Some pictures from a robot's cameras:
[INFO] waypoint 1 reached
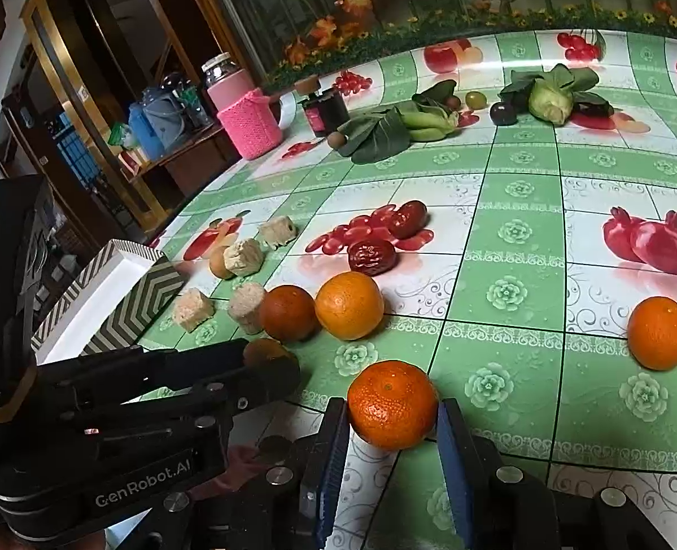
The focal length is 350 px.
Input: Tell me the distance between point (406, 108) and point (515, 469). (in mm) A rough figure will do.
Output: 394
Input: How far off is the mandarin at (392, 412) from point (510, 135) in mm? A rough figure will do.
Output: 293
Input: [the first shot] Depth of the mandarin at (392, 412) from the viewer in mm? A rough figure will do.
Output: 104
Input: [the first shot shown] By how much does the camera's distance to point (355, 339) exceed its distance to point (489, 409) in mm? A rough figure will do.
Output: 56
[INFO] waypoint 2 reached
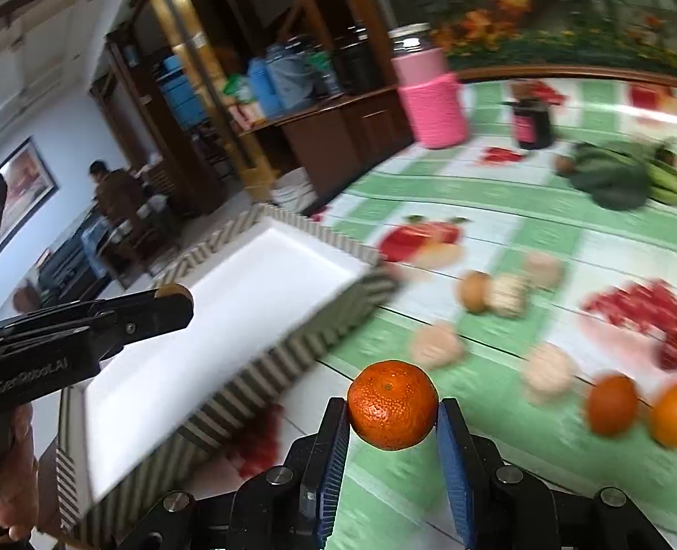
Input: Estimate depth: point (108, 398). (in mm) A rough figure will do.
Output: 297
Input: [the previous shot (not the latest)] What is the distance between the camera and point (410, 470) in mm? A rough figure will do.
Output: 115
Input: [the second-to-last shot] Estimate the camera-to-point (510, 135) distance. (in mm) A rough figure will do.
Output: 284
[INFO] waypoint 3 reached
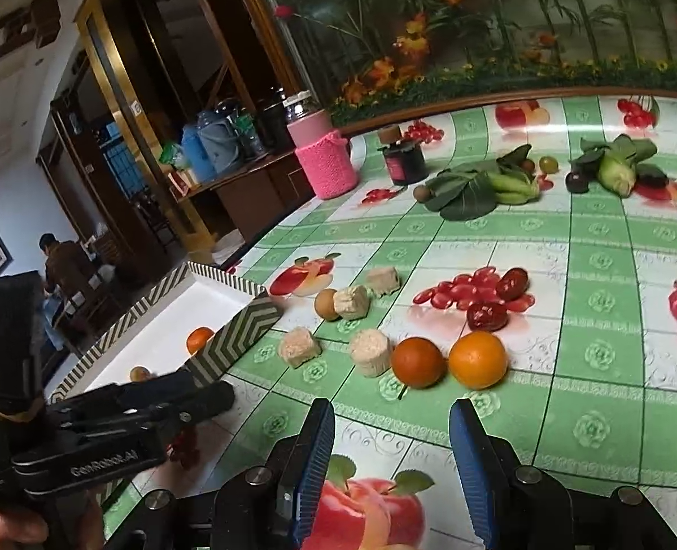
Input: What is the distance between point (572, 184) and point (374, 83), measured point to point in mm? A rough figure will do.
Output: 1166
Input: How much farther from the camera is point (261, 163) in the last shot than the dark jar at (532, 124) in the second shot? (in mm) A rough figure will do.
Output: 1197
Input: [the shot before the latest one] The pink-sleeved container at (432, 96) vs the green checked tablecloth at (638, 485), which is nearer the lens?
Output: green checked tablecloth
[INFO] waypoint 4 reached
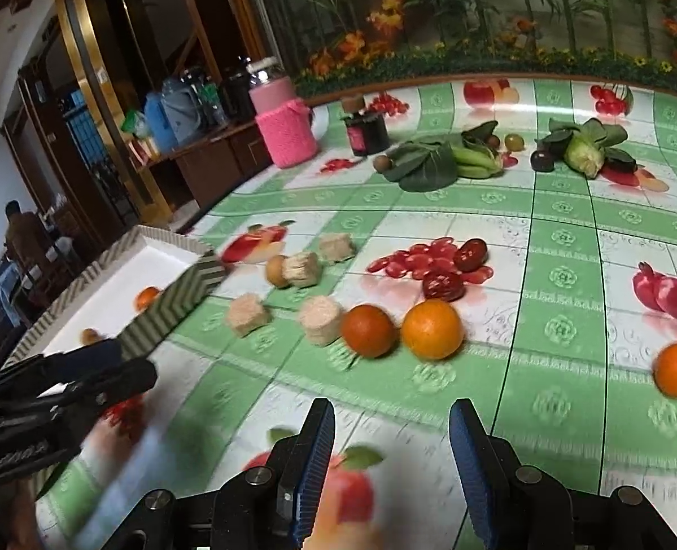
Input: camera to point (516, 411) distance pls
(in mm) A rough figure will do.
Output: 147
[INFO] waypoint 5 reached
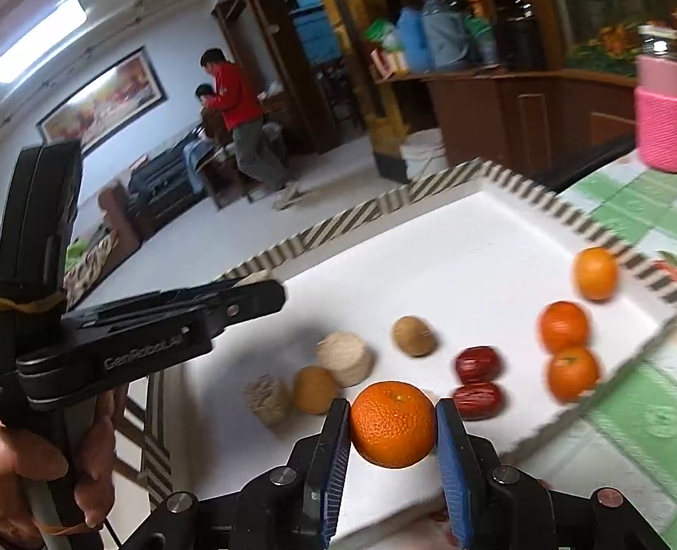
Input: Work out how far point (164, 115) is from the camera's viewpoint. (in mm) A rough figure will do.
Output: 4054
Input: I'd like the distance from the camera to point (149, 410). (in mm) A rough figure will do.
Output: 197
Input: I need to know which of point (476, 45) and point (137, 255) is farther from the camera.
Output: point (137, 255)
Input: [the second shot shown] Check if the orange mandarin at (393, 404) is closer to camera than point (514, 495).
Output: no
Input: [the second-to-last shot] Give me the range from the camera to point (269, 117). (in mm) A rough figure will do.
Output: 502
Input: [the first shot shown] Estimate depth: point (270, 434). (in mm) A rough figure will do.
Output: 154
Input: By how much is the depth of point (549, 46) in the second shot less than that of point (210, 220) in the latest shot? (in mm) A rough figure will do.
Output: 2437
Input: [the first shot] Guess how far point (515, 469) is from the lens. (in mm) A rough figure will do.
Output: 67
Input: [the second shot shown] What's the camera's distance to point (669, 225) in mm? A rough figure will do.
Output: 192
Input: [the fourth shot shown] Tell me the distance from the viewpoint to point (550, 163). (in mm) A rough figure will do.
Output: 320
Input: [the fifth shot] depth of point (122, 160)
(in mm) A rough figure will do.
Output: 4006
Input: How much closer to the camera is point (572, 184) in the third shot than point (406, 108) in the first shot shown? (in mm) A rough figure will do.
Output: 58
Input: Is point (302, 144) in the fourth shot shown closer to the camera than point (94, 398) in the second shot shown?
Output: no
